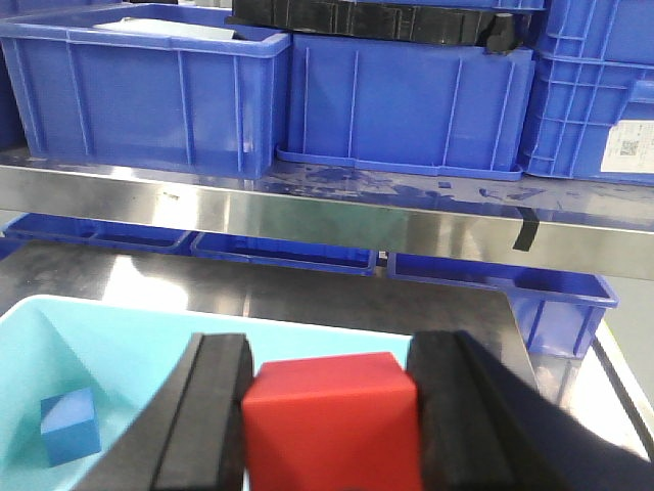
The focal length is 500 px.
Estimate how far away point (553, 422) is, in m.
0.077
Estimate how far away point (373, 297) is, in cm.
58.4
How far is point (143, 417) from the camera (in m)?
0.085
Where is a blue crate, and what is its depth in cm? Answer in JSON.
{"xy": [559, 307], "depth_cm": 108.6}
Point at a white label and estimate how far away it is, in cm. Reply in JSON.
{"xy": [629, 145], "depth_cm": 70.6}
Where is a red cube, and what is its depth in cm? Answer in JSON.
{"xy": [332, 421], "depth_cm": 9.6}
